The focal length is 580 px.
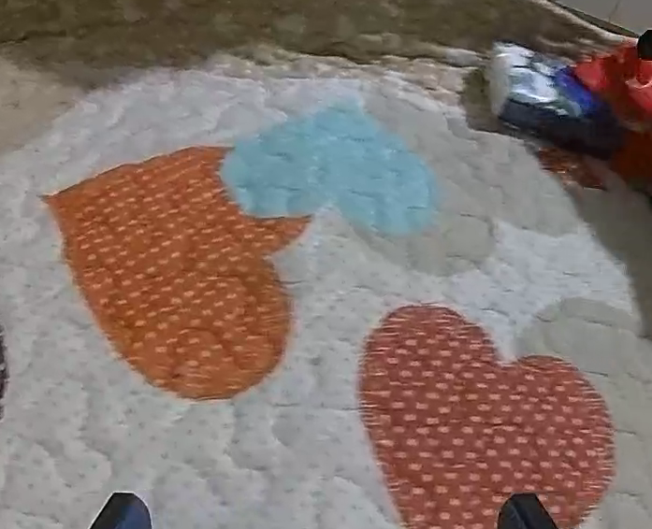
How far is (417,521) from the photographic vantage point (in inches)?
5.89

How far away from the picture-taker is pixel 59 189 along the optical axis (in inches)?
8.56

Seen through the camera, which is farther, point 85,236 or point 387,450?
point 85,236

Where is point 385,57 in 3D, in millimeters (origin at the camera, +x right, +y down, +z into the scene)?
(33, -116, 305)

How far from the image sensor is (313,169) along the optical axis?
0.782 feet

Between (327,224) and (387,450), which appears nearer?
(387,450)

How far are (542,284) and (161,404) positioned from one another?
0.147 m

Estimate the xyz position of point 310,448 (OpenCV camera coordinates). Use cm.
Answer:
(-0.5, 5.3, 16.1)

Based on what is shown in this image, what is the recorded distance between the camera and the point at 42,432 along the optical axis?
0.154 m

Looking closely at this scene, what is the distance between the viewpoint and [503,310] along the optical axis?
202 mm

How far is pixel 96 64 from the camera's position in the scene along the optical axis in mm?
282

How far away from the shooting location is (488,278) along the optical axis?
0.211 meters

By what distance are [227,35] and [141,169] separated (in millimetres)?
112

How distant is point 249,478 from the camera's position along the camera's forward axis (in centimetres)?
15.3

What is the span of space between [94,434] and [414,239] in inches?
5.28

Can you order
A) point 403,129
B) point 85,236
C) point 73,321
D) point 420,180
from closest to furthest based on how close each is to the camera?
point 73,321
point 85,236
point 420,180
point 403,129

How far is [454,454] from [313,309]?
0.216ft

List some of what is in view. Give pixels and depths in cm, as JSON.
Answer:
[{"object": "blue-and-white wrapper", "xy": [545, 103], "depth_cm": 26.9}, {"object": "round tabletop", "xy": [237, 477], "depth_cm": 15.3}]
